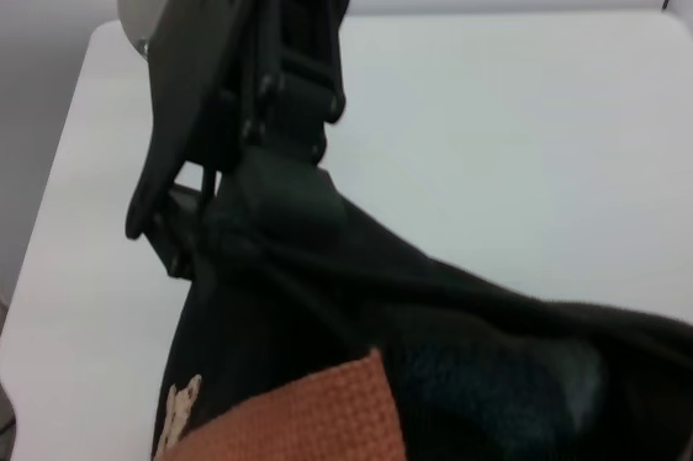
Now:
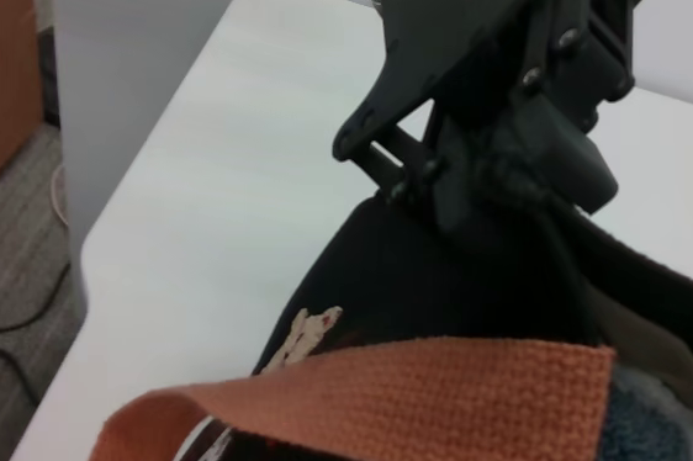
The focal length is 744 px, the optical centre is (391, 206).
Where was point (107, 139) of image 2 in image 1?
[20, 225]
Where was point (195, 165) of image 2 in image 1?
[92, 235]
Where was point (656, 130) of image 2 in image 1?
[535, 50]
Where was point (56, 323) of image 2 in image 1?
hidden
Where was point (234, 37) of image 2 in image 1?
[98, 92]
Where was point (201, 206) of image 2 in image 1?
[109, 274]
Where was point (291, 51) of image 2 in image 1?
hidden
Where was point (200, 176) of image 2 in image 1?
[100, 244]
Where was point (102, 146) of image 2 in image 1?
[18, 233]
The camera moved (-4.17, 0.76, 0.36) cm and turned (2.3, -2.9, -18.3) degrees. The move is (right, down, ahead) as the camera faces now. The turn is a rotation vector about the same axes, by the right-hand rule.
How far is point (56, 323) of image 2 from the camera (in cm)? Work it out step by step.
Match in image 1: hidden, so can't triangulate
Estimated depth: about 120.8 cm
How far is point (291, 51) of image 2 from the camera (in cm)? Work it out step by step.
Match in image 1: hidden, so can't triangulate
Estimated depth: about 65.3 cm
